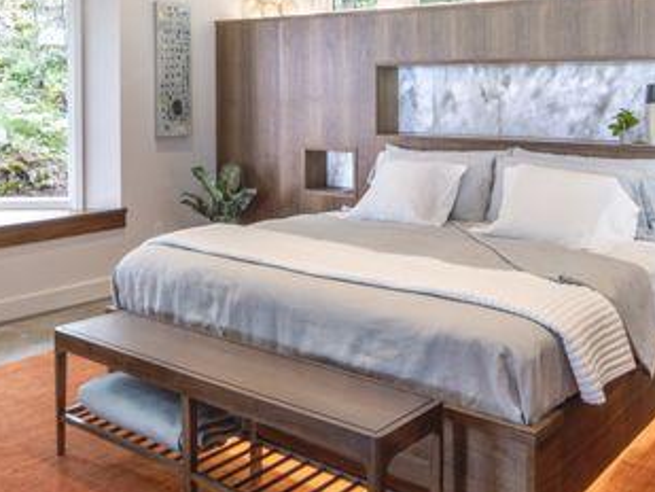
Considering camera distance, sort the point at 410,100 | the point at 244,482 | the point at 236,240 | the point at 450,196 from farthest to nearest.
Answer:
the point at 410,100, the point at 450,196, the point at 236,240, the point at 244,482

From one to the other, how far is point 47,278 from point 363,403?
3430mm

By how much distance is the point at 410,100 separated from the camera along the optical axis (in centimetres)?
546

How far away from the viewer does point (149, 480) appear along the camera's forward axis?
10.1ft

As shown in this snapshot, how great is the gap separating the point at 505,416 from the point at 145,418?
1242 mm

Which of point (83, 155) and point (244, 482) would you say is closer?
point (244, 482)

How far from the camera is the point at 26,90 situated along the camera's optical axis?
5.52 metres

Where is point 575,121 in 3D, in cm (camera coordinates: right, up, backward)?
(142, 71, -474)

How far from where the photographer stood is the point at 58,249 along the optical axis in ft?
17.6

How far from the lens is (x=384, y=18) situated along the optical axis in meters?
5.28

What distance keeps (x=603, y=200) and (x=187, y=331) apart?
198 cm

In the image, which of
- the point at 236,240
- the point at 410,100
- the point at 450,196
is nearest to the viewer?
the point at 236,240

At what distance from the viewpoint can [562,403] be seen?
264 cm

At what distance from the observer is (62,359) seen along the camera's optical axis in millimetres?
3222

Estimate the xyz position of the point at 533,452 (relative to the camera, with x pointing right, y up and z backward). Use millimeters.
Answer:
(592, -594, -2437)

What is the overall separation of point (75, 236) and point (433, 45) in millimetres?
2620

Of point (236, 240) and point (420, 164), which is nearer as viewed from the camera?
point (236, 240)

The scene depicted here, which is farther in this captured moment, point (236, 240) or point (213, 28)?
point (213, 28)

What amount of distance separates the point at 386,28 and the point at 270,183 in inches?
58.2

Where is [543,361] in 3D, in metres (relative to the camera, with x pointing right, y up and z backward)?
(0.65, -0.35, -2.53)

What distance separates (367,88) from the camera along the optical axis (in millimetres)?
5457

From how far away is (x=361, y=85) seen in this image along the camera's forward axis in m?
5.48

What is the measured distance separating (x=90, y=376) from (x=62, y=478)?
112 cm
